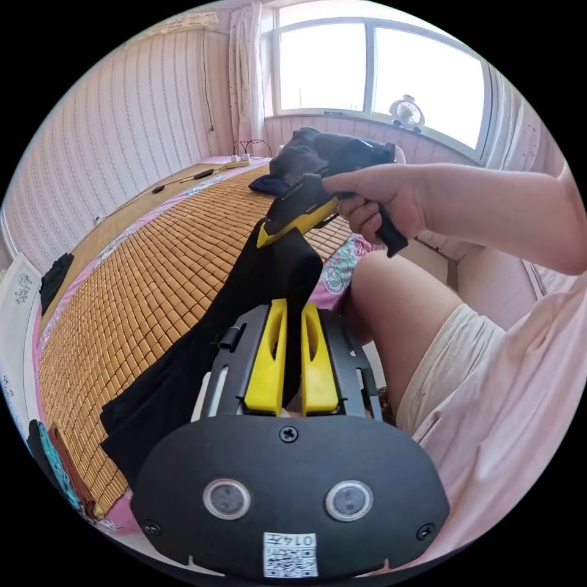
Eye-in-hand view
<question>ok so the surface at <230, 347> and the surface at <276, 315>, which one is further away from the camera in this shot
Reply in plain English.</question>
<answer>The surface at <276, 315>, I'd say.</answer>
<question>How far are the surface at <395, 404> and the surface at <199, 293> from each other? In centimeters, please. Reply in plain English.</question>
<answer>It comes to 44.1 cm.</answer>
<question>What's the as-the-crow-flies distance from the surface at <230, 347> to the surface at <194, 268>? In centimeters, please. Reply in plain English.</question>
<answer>40.4 cm or so.</answer>
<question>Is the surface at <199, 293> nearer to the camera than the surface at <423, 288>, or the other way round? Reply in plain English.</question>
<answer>The surface at <423, 288> is in front.</answer>
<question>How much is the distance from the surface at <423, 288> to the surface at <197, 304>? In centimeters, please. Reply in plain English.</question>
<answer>Best guess: 43.5 cm.</answer>
